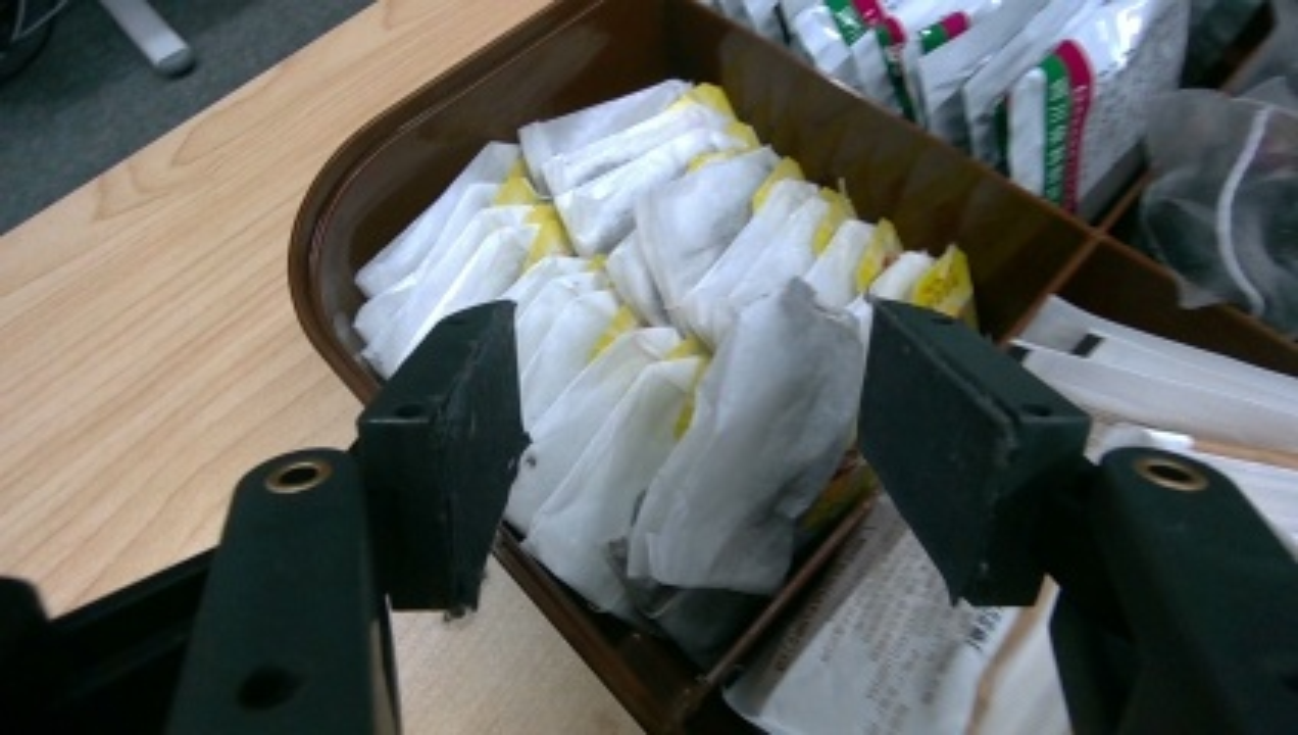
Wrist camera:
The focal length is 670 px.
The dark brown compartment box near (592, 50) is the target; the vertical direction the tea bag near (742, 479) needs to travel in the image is up.
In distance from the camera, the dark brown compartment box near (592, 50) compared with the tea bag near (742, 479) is farther.
